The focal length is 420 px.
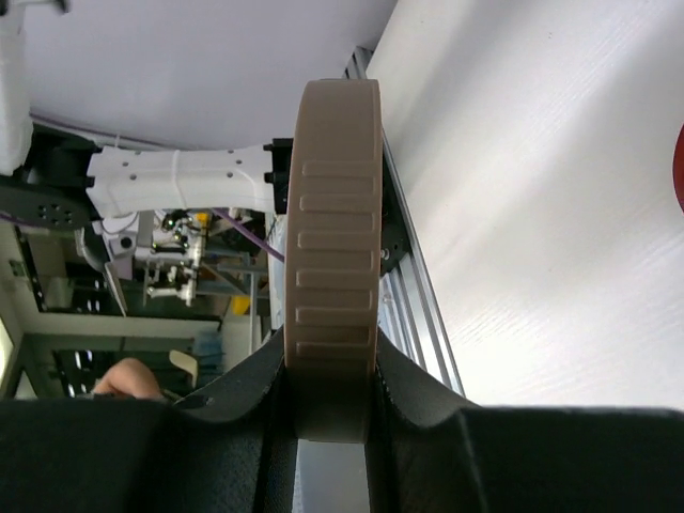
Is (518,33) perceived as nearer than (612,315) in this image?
No

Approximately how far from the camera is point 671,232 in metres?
0.227

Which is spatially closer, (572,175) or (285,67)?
(572,175)

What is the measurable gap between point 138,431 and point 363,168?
0.069 meters

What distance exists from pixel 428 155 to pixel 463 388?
0.249 meters

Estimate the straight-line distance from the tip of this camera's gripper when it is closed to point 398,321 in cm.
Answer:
34.1

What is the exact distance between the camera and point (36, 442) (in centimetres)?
3.2

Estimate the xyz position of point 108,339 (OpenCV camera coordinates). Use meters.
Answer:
(-2.778, 0.944, 4.948)

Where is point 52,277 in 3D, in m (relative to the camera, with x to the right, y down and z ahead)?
(-3.244, 0.194, 4.653)

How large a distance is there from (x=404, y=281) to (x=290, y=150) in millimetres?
200

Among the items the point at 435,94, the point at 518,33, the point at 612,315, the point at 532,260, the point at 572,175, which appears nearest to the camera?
the point at 612,315

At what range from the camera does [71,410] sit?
34mm

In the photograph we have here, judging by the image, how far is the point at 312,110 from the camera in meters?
0.098

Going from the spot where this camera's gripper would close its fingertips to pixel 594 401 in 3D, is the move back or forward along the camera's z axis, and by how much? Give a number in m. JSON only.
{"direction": "forward", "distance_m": 0.109}

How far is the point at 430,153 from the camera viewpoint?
1.511 feet

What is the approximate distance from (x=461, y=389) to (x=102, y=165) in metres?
0.425

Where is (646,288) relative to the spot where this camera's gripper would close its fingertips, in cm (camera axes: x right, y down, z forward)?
(17.8, -0.4, 8.8)

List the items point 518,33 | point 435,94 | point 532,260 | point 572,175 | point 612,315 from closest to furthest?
point 612,315
point 572,175
point 532,260
point 518,33
point 435,94

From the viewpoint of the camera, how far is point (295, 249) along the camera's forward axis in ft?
0.291

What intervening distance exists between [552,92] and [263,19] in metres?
0.489

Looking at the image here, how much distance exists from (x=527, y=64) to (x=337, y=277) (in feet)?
1.100

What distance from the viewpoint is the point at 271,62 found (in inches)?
27.39

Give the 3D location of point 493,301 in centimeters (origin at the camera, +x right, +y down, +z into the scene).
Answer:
(12.7, 3.5, 35.0)

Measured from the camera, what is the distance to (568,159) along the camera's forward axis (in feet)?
0.965

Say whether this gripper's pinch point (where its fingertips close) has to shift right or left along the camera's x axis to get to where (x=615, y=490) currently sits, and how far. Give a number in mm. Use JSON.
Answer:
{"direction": "right", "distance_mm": 24}

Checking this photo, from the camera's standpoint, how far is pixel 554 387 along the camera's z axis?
11.29 inches

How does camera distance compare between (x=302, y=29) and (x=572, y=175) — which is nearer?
(x=572, y=175)
